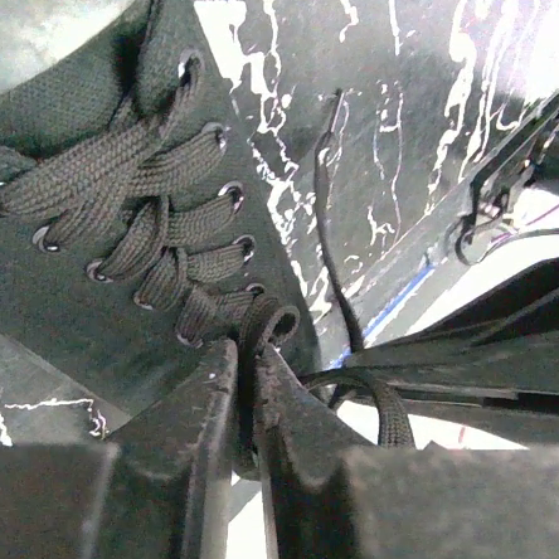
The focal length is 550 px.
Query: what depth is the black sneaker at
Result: 10.7 cm
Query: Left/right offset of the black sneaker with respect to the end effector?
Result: 3.5 cm left
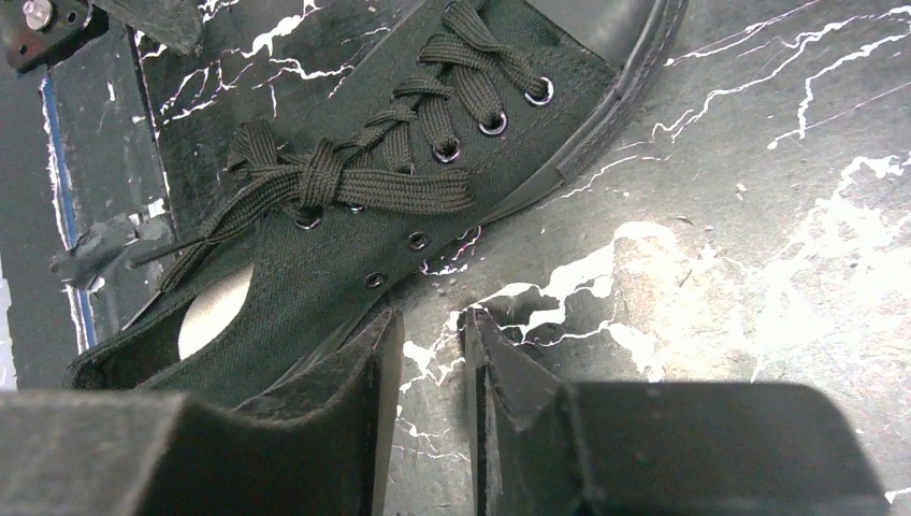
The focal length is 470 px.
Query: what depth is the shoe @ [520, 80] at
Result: 13.9 cm
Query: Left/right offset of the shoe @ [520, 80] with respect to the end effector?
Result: 2.8 cm right
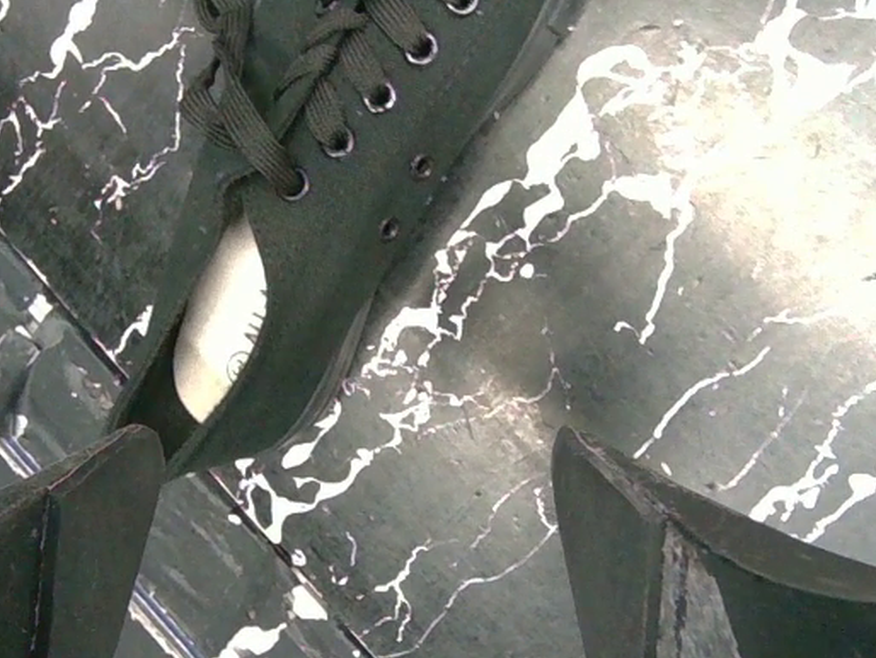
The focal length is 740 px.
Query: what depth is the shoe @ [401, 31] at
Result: 19.2 cm
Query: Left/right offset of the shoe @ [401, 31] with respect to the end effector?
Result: 1.2 cm right
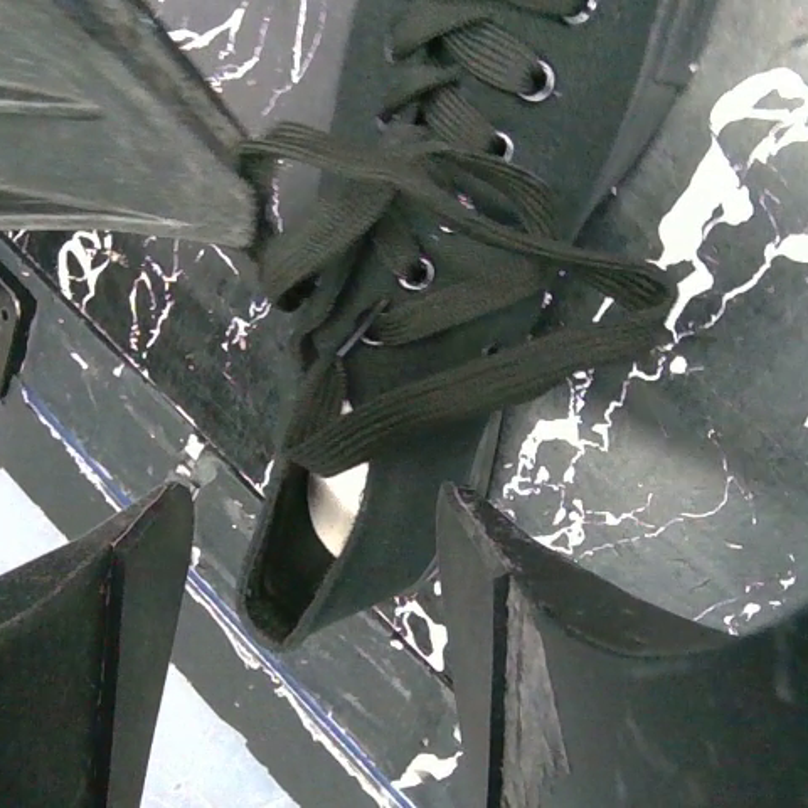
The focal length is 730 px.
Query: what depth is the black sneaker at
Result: 16.0 cm
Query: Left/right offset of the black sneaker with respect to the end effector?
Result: 4.4 cm right
